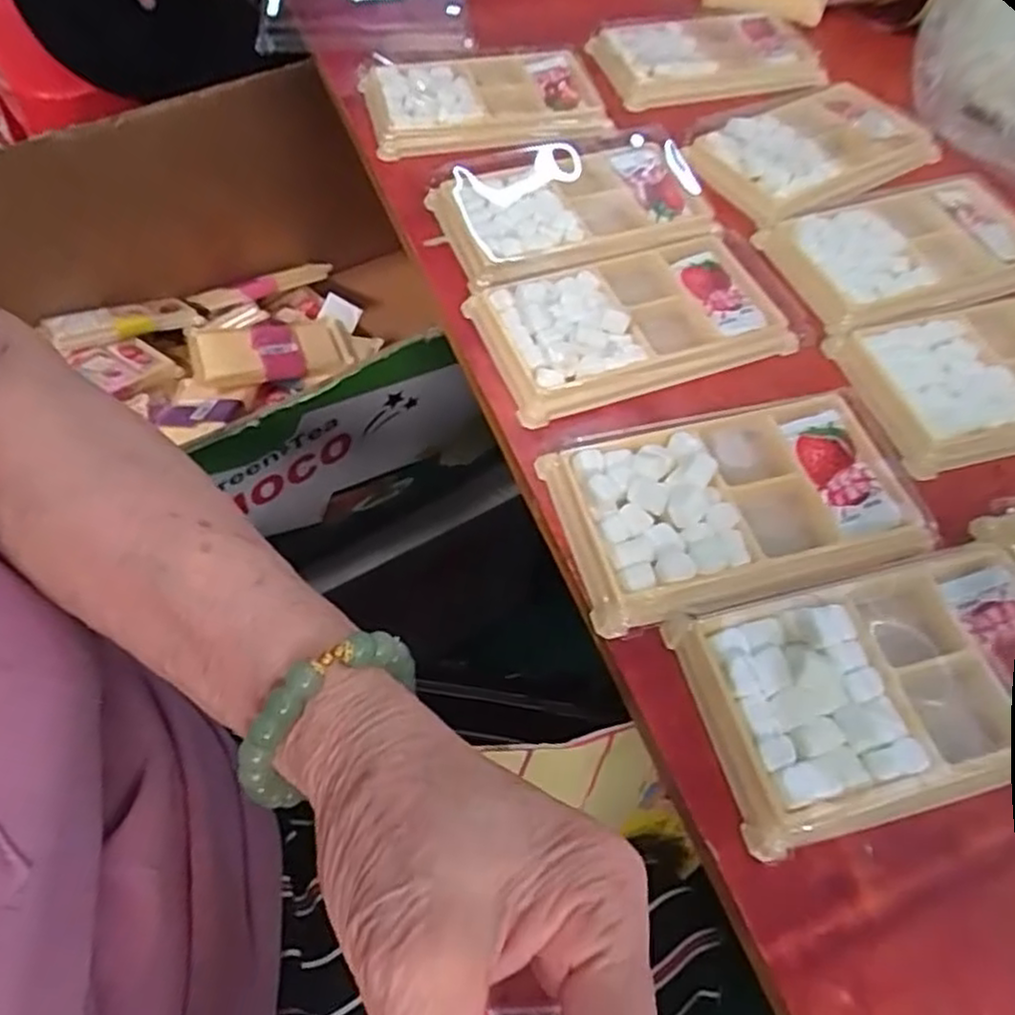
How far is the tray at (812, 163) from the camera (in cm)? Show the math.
Edge pixels: (708, 185), (908, 116)
Actual size ≈ 12.1 cm
Size in pixels = √((908 - 708)² + (185 - 116)²) = 212 px
Focal length ≈ 730 px
Depth = focal length × actual size / size in pixels = 730 × 12.1 / 212 = 41.7 cm
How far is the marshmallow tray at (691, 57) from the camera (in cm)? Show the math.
Edge pixels: (602, 71), (810, 43)
Actual size ≈ 13.8 cm
Size in pixels = √((810 - 602)² + (71 - 43)²) = 210 px
Depth = focal length × actual size / size in pixels = 730 × 13.8 / 210 = 48.0 cm
